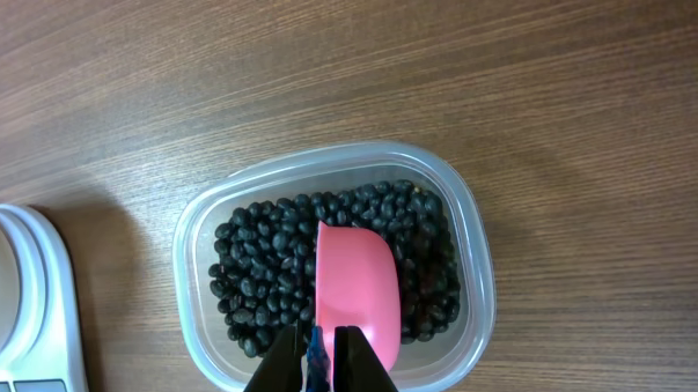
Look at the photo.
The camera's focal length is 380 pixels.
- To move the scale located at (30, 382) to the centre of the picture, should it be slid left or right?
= right
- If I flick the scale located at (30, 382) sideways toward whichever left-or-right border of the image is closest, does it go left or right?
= left
